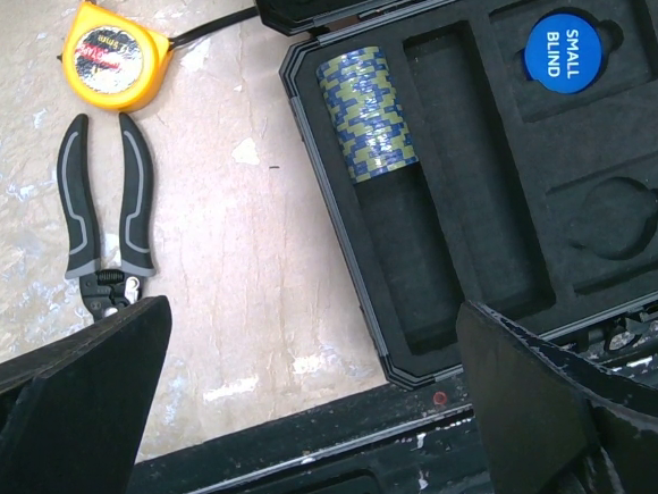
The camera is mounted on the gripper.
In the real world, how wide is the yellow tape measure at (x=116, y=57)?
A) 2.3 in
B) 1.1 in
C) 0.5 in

A

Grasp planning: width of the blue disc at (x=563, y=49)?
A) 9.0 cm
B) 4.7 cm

B

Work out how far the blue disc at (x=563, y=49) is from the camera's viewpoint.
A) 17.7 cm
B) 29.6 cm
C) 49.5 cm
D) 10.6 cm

B

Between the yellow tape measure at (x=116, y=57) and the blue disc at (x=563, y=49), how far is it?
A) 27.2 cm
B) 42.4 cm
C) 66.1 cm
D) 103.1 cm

A

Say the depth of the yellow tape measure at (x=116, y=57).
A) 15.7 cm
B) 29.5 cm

B

